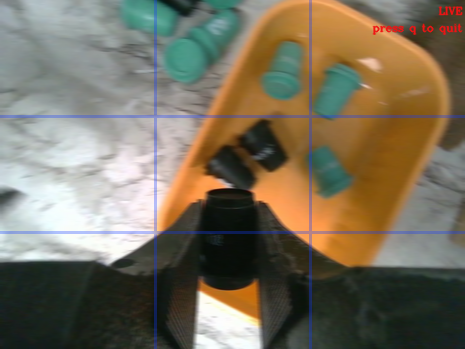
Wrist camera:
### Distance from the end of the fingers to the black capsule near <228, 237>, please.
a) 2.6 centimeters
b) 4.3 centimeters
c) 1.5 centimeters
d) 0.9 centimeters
a

